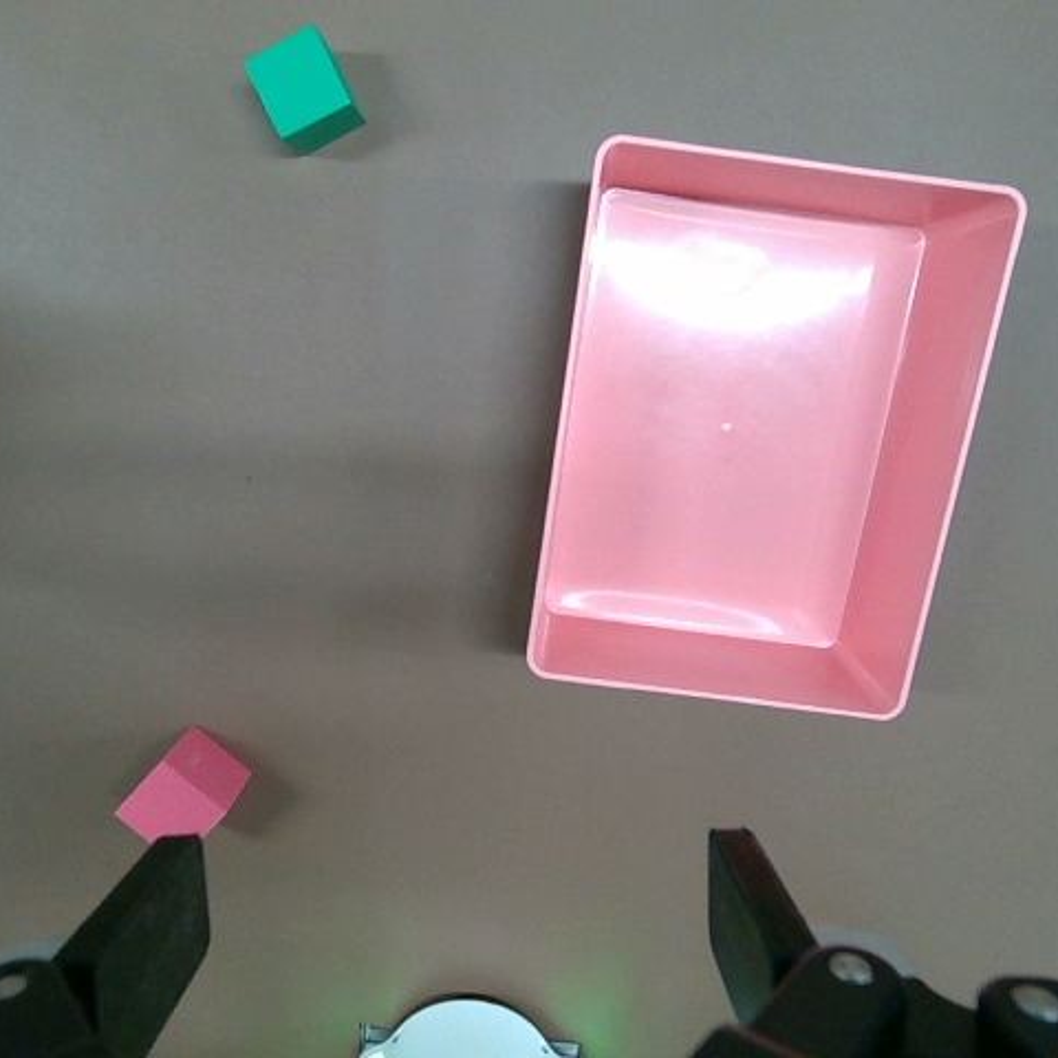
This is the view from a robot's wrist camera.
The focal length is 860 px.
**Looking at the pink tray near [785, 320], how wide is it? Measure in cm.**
~25.7 cm

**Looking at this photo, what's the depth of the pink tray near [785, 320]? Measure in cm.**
~58.1 cm

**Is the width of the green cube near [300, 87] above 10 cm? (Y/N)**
N

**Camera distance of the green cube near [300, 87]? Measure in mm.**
~515 mm

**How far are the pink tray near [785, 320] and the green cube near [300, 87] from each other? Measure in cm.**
~34.6 cm

